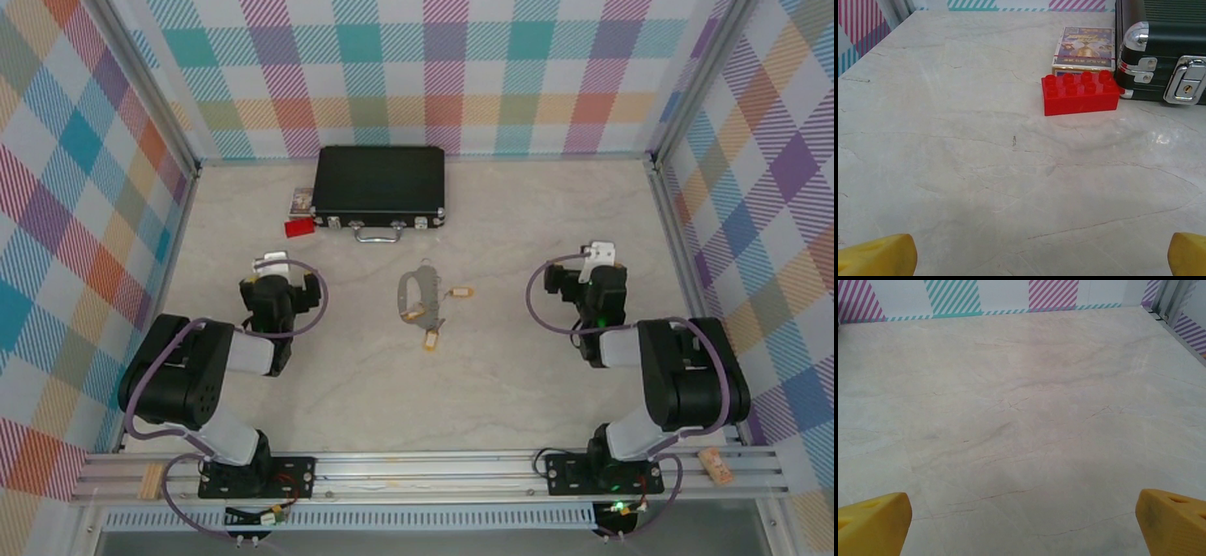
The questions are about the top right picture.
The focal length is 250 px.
Q: find the forward offset of the black case located at (1196, 50) from the fingertips along the gripper's axis
Answer in cm. Just the number.
A: 12.2
Q: pointing at the red block located at (1080, 93): required horizontal and vertical move
Answer in cm. Just the number. Use signs: + is right and up.
A: +3.5, +2.5
Q: After a 5.8 cm push forward along its pointing axis, is the end effector still shy of the red block located at (1080, 93)? Write 1 for yes and 0 for no.
A: 1
Q: Aligning with the black case located at (1196, 50). Lateral correction? Vertical correction? Answer in cm. Just the number. Positive means right and up.
A: +11.1, +6.1
